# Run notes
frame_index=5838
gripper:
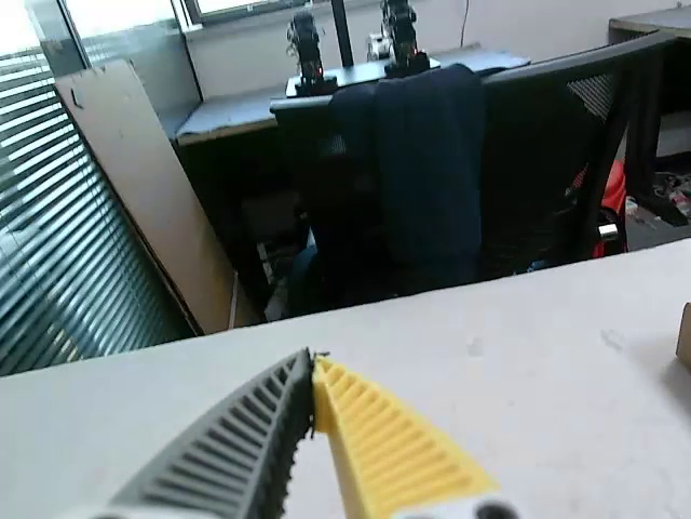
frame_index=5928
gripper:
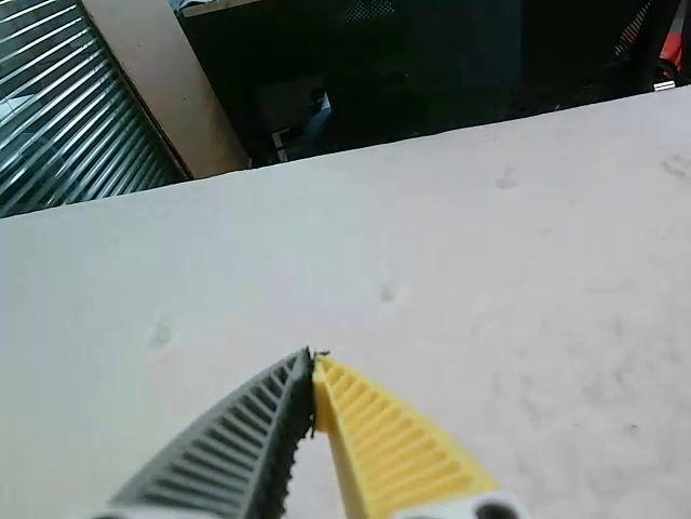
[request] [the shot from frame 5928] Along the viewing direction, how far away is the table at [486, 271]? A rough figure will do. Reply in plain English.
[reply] The distance from the camera to the table at [486, 271] comes out to 29 cm.
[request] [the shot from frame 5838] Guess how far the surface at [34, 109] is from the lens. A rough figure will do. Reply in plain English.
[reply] In camera coordinates, the surface at [34, 109] has a depth of 90 cm.
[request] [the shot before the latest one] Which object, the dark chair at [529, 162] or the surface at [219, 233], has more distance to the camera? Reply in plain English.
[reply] Between the surface at [219, 233] and the dark chair at [529, 162], the one that lies farther from the camera is the surface at [219, 233].
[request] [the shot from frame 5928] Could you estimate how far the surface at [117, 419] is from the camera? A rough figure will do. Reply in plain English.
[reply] The image puts the surface at [117, 419] at a depth of 27 cm.
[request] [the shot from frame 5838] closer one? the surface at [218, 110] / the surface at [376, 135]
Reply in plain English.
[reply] Checking the surface at [218, 110] against the surface at [376, 135], the one with less depth is the surface at [376, 135].
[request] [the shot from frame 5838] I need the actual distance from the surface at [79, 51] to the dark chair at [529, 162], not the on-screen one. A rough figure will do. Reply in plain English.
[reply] Between the surface at [79, 51] and the dark chair at [529, 162], the distance is 104 cm.
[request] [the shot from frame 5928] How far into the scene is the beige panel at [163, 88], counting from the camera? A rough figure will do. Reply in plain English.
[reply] The depth of the beige panel at [163, 88] is 126 cm.
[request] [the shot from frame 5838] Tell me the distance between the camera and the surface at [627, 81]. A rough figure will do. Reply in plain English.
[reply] The distance between the lens and the surface at [627, 81] is 60 cm.
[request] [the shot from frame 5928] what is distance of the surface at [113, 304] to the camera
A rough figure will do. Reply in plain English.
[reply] Seen from the camera, the surface at [113, 304] lies at a depth of 35 cm.
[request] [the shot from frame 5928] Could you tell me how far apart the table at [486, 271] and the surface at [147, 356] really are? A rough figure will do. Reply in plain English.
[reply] From the table at [486, 271] to the surface at [147, 356] it is 21 cm.
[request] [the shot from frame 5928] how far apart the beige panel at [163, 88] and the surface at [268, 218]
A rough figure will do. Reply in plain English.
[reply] A straight line from the beige panel at [163, 88] to the surface at [268, 218] would be 104 cm long.
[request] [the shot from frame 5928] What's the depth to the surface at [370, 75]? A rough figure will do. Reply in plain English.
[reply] Relative to the camera, the surface at [370, 75] sits at a depth of 57 cm.
